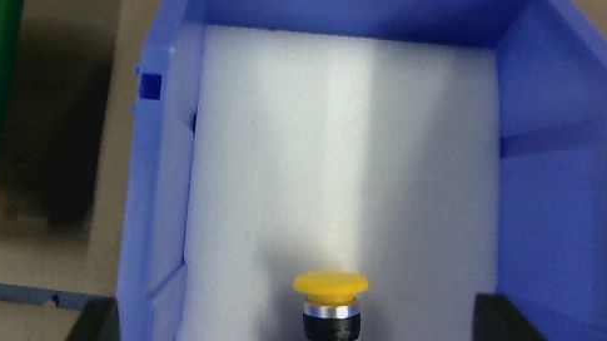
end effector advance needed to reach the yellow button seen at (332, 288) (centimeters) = 12
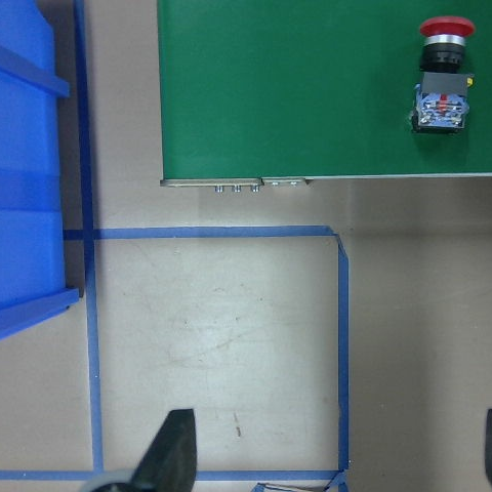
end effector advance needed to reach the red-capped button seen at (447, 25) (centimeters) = 21
